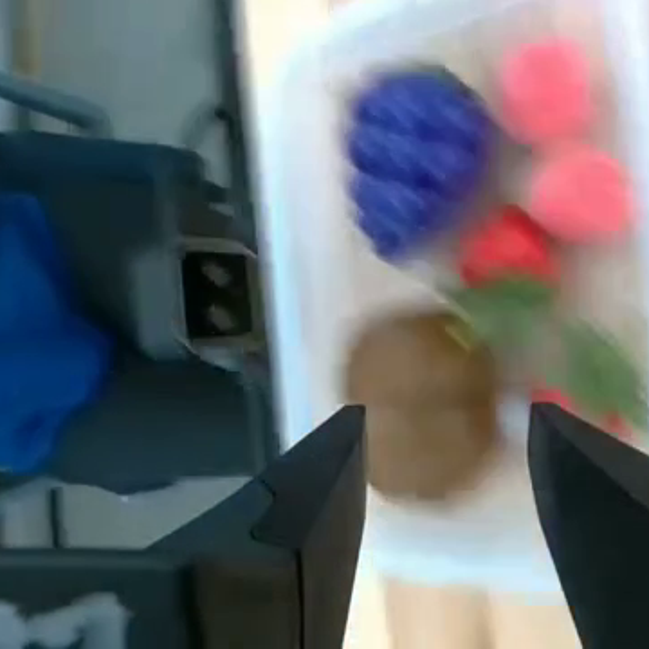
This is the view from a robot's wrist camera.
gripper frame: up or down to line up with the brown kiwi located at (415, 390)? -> down
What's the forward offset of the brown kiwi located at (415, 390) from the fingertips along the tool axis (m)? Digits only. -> 0.070
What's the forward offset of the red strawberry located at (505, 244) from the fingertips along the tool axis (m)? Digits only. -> 0.084
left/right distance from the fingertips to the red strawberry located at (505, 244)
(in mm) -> 24 right
